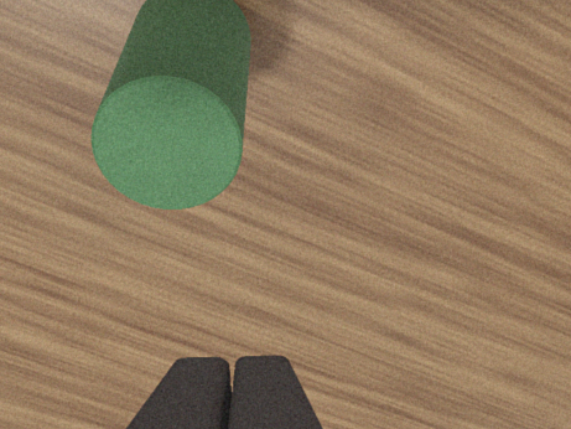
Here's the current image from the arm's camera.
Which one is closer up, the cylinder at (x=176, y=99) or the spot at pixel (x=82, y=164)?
cylinder at (x=176, y=99)
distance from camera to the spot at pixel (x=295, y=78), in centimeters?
28.7
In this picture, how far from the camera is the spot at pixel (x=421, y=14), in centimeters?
27.5
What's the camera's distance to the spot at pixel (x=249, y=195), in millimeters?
310
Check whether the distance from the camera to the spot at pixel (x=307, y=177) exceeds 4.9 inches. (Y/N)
Y
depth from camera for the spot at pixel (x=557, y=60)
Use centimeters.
28.3
